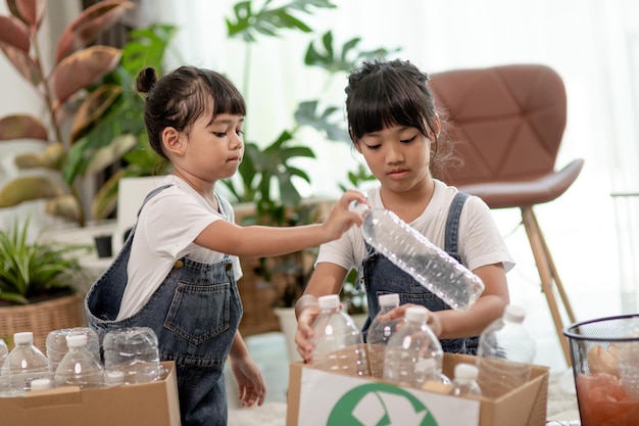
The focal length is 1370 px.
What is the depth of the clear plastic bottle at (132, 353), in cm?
182.2
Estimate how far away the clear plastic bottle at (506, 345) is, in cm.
166.2
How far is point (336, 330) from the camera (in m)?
1.78
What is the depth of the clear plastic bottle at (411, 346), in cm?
166.6
